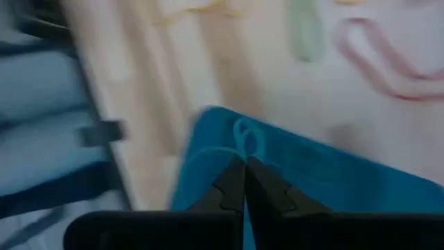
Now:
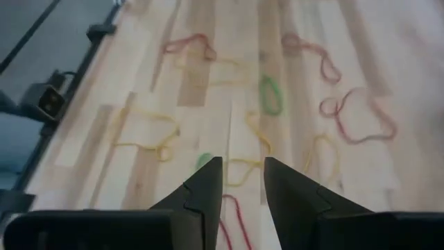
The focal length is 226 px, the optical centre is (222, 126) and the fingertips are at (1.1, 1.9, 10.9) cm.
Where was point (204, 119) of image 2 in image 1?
out of view
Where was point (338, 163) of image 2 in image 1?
out of view
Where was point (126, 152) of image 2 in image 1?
[183, 26]
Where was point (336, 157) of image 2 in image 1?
out of view
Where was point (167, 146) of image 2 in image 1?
out of view
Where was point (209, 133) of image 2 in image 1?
out of view
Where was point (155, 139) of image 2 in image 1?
out of view
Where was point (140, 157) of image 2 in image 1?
[204, 26]
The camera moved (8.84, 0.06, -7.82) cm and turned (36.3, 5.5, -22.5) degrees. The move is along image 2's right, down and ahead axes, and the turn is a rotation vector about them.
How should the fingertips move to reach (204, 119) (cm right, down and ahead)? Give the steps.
In image 1: out of view, so can't triangulate
Estimated depth ≈ 35.1 cm
Right of the camera = (x − centre x) × depth ÷ focal length = (204 − 222) × 35.1 ÷ 226 = -2.8 cm
Down from the camera = (y − centre y) × depth ÷ focal length = (119 − 126) × 35.1 ÷ 226 = -1.1 cm
Offset = (right, down, depth) − fingertips = (-2.8, -1.1, 35.1) − (1.1, 1.9, 10.9) = (-3.9, -3.0, 24.2) cm
Between the fingers? no
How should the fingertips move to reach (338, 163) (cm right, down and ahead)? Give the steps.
In image 1: out of view, so can't triangulate
Estimated depth ≈ 30.2 cm
Right of the camera = (x − centre x) × depth ÷ focal length = (338 − 222) × 30.2 ÷ 226 = 15.5 cm
Down from the camera = (y − centre y) × depth ÷ focal length = (163 − 126) × 30.2 ÷ 226 = 4.9 cm
Offset = (right, down, depth) − fingertips = (15.5, 4.9, 30.2) − (1.1, 1.9, 10.9) = (14.4, 3.0, 19.3) cm
Between the fingers? no
